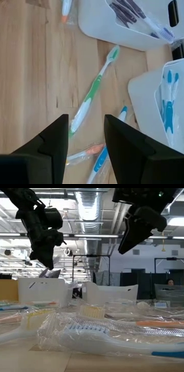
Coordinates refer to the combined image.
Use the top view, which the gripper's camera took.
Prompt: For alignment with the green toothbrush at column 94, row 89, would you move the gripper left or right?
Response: Should be right.

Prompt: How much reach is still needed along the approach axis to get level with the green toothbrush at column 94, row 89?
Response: Close to 6.8 inches.

